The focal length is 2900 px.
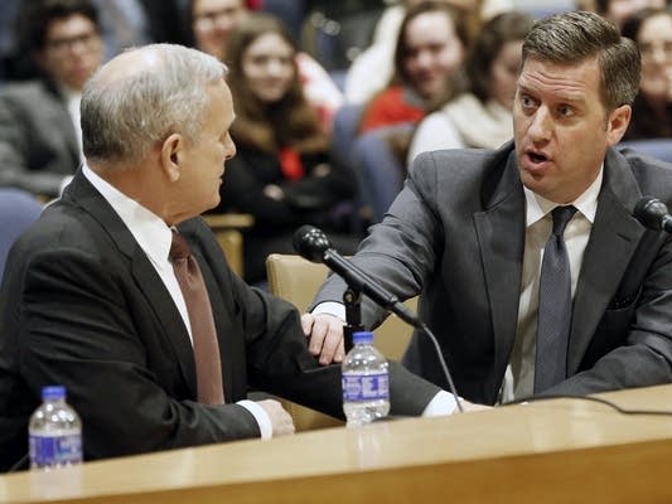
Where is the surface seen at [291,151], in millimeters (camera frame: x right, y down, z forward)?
(-177, -401, 11595)

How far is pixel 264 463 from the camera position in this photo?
13.9 ft

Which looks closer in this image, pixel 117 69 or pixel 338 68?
pixel 117 69

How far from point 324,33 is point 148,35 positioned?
1.11m

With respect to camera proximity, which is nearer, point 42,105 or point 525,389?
point 525,389

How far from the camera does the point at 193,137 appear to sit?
17.6 ft

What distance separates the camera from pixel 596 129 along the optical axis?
632 cm

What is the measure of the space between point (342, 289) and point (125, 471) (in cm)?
191

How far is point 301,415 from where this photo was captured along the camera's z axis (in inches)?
258

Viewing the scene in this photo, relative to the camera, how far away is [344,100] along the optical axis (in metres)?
13.2

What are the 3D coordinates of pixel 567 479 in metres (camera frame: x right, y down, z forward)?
(0.35, 0.35, 4.39)

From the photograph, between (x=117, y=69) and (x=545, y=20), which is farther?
(x=545, y=20)

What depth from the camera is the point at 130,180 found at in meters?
5.33

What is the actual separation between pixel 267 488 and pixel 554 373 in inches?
92.5

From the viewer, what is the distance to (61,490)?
3.96 m

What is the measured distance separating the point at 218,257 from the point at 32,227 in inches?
28.5

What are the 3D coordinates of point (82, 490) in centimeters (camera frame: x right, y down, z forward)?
(-35, 33, 396)

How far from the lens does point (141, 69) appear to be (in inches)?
206

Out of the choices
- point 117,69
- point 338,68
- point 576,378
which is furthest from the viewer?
point 338,68

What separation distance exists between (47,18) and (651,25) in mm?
2597

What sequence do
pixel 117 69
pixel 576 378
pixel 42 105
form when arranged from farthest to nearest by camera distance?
pixel 42 105 > pixel 576 378 > pixel 117 69

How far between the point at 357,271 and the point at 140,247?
0.41m

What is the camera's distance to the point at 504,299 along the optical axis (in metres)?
6.36
